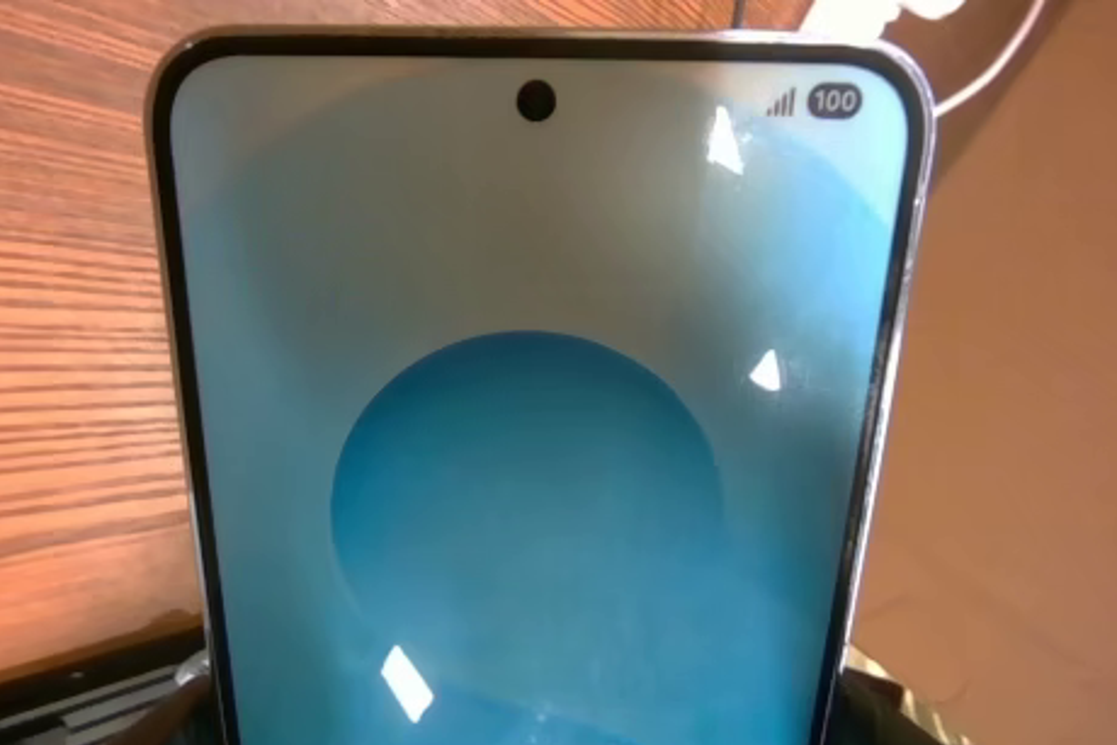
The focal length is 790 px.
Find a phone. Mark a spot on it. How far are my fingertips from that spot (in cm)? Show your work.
Where the fingertips would meet: at (514, 717), depth ≈ 9.5 cm
Phone: at (537, 246), depth ≈ 7.6 cm
Ahead = object depth - fingertip depth = 7.6 - 9.5 = -1.9 cm
Right of the fingertips ≈ 0.2 cm
Down from the fingertips ≈ -5.2 cm
Distance = sqrt(ahead^2 + right^2 + down^2) = sqrt((-1.9)^2 + 0.2^2 + (-5.2)^2) = 5.5 cm
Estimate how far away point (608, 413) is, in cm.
8.1
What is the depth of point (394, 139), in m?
0.073
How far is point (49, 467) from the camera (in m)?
0.297
